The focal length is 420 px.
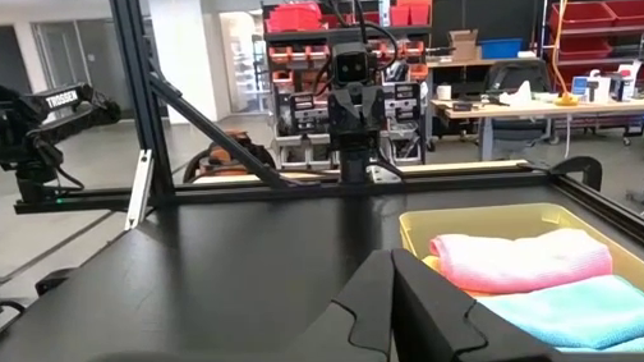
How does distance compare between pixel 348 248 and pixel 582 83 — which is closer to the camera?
pixel 348 248

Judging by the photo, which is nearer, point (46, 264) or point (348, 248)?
point (348, 248)

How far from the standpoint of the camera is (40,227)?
288.6cm

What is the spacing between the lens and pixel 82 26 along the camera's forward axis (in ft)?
13.904

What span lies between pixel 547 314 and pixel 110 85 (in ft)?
15.795

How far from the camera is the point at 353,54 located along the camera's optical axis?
0.571 m

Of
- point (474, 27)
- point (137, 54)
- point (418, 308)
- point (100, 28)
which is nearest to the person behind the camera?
point (418, 308)

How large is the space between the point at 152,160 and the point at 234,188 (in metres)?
0.148

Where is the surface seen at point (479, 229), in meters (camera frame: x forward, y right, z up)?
(0.463, 0.181, -0.055)

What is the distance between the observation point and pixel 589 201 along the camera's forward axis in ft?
2.014

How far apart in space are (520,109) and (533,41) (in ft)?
6.548

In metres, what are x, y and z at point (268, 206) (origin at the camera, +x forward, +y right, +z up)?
(0.705, -0.088, -0.043)

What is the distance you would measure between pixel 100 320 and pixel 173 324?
8.0 cm

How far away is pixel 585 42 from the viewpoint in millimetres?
3482

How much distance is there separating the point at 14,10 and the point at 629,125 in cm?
572.7

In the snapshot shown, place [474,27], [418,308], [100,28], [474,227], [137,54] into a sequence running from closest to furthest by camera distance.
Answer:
1. [418,308]
2. [474,227]
3. [137,54]
4. [474,27]
5. [100,28]

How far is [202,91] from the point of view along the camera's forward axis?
4.372 meters

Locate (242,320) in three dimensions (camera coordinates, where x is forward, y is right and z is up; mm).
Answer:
(408, -78, -137)

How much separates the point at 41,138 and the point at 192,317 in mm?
542

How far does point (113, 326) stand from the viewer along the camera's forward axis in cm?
41.8

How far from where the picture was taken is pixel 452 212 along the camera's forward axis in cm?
46.1

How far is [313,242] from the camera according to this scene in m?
0.561

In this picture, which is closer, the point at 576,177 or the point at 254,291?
the point at 254,291
